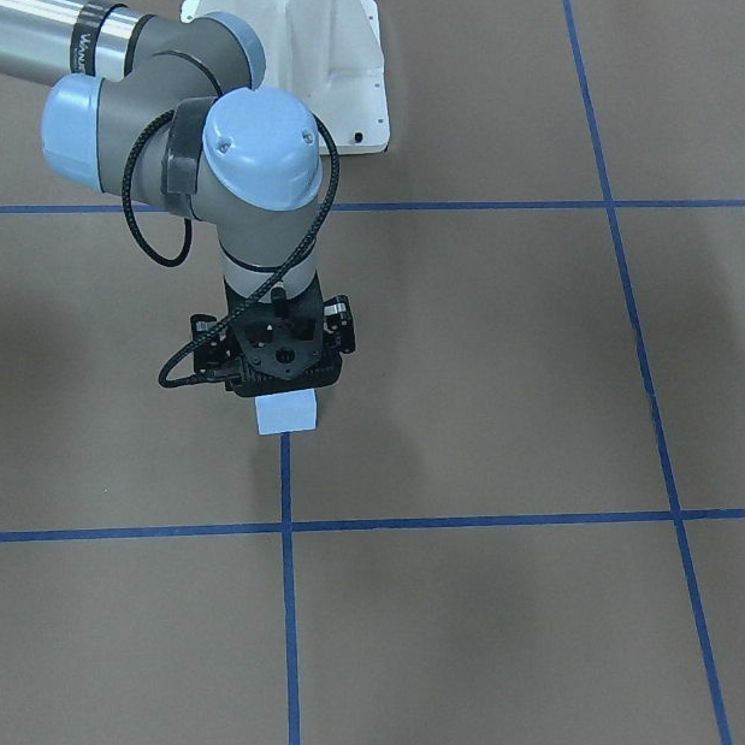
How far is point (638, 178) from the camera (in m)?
1.047
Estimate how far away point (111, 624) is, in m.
0.788
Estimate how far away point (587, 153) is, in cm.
105.8
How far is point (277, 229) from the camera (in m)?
0.572
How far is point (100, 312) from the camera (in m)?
0.924
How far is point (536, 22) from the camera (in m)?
1.146
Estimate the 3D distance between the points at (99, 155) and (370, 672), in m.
0.506
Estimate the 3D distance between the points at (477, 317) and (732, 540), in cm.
35.9
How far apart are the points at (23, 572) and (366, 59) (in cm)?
74.6
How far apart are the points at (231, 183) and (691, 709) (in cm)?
62.8
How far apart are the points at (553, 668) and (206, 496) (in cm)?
37.7
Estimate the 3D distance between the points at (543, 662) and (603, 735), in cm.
8.2
